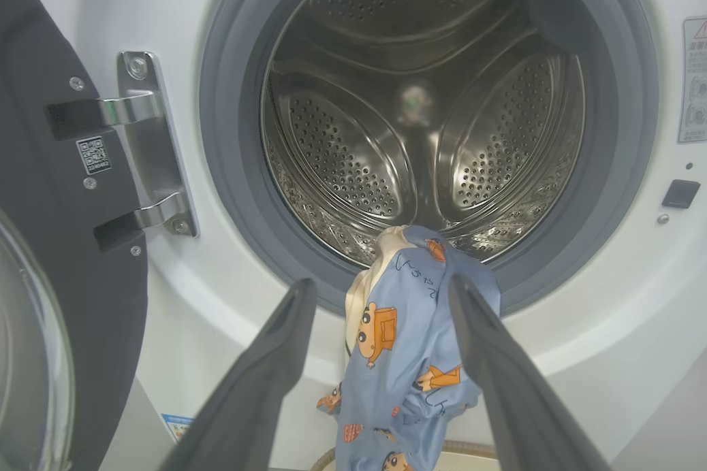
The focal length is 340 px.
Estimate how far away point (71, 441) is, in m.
0.22
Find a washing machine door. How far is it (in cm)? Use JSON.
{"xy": [99, 308], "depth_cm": 22.5}
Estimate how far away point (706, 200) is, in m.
0.26
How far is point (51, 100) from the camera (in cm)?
17.3
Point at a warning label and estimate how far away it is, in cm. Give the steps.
Pixel: (701, 77)
Opposite edges: (698, 142), (704, 17)
Span in pixels = sqrt((704 - 698)**2 + (142 - 17)**2) = 125 px
Real span ~ 8.3 cm
Depth = focal length * real span / span in pixels = 340 * 8.3 / 125 = 22.6 cm
